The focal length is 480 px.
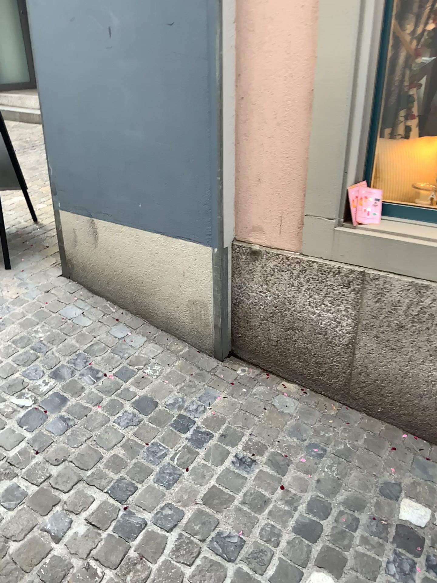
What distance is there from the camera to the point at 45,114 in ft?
8.17

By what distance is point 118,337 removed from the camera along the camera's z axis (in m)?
2.49

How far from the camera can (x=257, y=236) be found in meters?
2.15

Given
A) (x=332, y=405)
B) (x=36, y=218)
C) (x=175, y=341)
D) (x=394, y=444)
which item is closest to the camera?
(x=394, y=444)

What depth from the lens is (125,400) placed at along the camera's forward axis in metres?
2.12

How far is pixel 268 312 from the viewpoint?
2.24 m

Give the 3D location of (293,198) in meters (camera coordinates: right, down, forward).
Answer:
(0.31, -0.36, 1.99)

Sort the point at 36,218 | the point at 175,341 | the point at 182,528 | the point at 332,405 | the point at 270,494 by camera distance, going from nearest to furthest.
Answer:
the point at 182,528 → the point at 270,494 → the point at 332,405 → the point at 175,341 → the point at 36,218

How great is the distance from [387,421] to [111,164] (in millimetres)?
1735

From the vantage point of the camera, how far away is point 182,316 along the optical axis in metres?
2.46

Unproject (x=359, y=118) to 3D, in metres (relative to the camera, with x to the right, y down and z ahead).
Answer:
(0.54, -0.63, 1.83)

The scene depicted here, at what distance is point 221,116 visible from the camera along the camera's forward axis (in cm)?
196

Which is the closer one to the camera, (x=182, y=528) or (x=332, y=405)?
(x=182, y=528)

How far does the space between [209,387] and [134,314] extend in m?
0.66

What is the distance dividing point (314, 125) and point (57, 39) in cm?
132

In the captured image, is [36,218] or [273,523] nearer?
[273,523]

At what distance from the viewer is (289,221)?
2041mm

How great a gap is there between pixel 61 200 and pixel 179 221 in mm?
814

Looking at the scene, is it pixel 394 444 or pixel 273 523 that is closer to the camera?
pixel 273 523

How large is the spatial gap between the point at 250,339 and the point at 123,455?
0.82 metres

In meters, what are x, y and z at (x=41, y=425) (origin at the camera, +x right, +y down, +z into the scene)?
(-0.72, 0.57, 1.96)

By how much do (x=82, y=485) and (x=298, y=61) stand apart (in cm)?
173

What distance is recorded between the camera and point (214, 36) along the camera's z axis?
1820 millimetres
